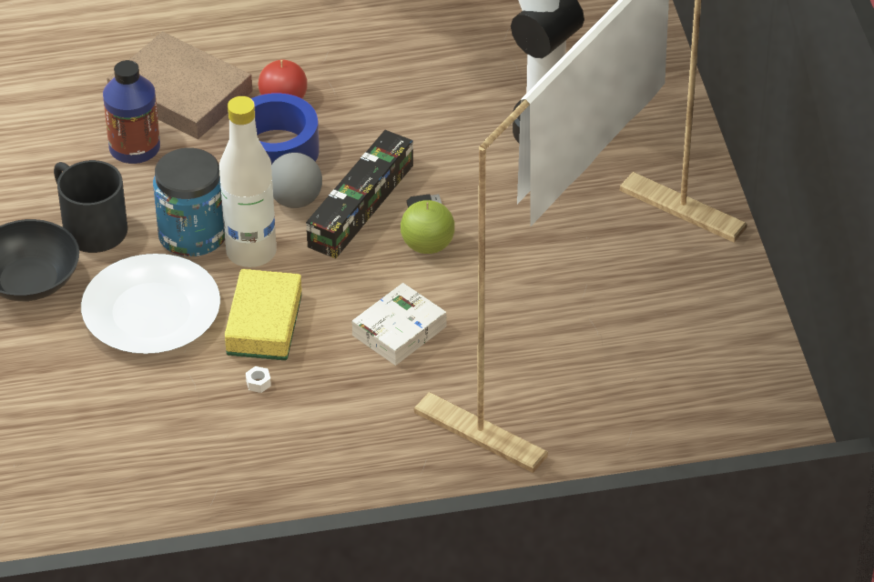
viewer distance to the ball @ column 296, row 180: 3.55 metres
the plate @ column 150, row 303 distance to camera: 3.48 metres
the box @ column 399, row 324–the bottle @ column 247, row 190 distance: 0.23 metres
